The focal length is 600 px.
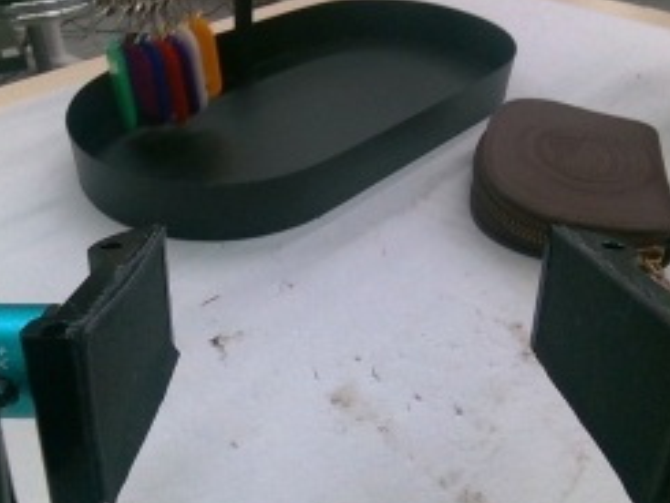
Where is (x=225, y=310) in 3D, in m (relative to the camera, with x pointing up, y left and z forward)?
(-0.023, 0.043, 0.230)

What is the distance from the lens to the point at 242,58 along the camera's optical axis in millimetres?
385

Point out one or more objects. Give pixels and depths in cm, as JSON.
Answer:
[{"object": "pouch", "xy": [578, 179], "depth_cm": 26.5}, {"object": "black oval tray", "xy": [296, 200], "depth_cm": 26.5}]

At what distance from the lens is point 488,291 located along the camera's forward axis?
0.810ft

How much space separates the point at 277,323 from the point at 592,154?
16.8cm

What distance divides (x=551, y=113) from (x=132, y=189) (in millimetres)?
213

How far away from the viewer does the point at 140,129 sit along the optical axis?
33.6 cm

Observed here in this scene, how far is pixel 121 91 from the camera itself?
29.1 cm

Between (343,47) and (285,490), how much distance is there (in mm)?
352

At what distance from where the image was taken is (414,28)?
449 millimetres

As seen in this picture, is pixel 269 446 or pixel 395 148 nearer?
pixel 269 446

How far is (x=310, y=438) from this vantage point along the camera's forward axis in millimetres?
188

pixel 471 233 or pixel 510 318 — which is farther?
pixel 471 233

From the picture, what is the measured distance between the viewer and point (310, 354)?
0.708ft

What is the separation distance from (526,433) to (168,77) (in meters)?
0.223

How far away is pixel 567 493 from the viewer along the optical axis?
0.179 meters

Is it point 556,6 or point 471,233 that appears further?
point 556,6

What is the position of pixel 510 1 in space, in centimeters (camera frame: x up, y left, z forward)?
(22.8, -15.9, 55.2)
